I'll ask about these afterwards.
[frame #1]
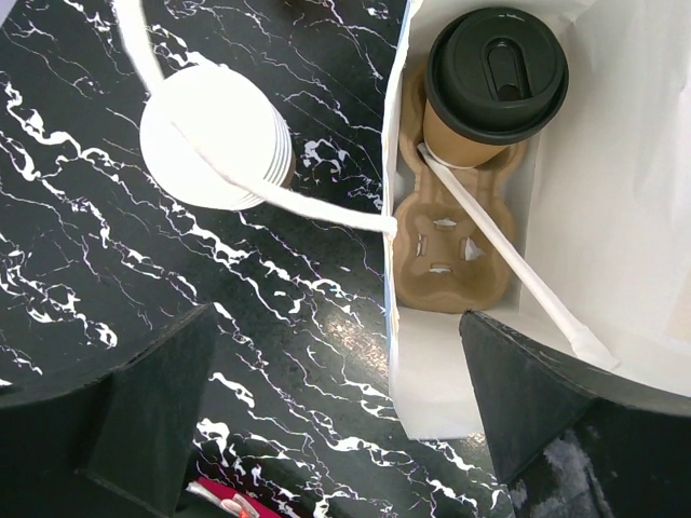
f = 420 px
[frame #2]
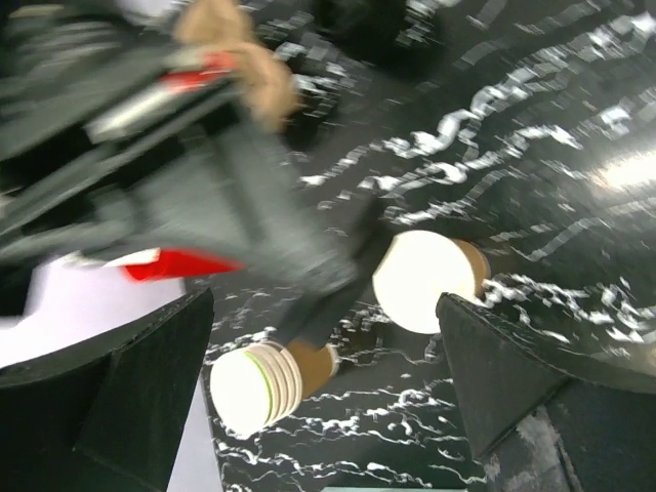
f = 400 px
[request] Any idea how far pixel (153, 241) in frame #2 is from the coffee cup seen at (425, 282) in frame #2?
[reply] 9.6 in.
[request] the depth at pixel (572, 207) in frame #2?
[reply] 13.7 in.
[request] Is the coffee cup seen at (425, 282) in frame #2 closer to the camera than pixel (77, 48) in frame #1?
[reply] Yes.
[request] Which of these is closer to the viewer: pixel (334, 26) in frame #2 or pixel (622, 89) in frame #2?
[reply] Pixel (622, 89) in frame #2.
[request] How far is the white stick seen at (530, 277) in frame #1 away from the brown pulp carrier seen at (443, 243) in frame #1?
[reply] 5.6 in.
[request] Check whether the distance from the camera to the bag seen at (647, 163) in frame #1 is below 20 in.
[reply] Yes.
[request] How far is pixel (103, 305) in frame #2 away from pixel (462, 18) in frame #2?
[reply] 24.2 in.
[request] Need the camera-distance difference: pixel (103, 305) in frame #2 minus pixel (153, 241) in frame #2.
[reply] 18.4 in.
